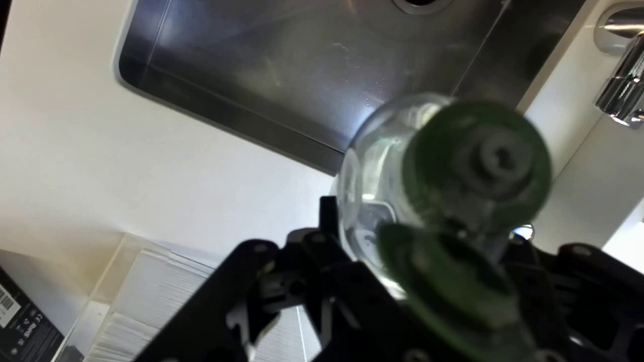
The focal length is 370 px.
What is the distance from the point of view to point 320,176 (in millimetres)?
416

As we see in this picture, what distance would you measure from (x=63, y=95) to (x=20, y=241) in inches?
6.50

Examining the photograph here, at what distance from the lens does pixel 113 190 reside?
1.243 feet

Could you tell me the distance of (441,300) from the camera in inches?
3.81

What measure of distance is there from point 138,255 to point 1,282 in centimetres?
13.6

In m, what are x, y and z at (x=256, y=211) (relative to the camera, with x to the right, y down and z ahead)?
(-0.077, 0.034, 0.419)

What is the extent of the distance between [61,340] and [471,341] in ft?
1.662

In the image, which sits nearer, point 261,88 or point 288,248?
point 288,248

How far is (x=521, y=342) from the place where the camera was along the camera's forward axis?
0.241 feet

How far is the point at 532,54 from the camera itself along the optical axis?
0.583 meters

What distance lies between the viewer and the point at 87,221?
15.23 inches

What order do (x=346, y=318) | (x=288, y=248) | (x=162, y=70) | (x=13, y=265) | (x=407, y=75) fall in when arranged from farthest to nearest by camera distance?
1. (x=407, y=75)
2. (x=162, y=70)
3. (x=13, y=265)
4. (x=288, y=248)
5. (x=346, y=318)

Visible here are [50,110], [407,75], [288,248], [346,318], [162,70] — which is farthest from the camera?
[407,75]

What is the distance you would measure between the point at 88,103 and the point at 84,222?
128 mm

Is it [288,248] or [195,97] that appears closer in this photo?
[288,248]

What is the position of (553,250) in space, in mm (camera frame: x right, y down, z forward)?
(278, 83, 448)

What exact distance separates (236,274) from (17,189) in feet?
1.244

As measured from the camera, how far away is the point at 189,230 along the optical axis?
412 mm

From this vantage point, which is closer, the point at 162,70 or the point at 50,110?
the point at 50,110

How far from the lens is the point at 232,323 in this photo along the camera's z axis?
0.089 m

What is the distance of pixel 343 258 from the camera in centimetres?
11.3

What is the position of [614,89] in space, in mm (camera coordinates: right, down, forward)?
(294, -95, 374)

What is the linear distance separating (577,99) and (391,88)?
0.244 metres
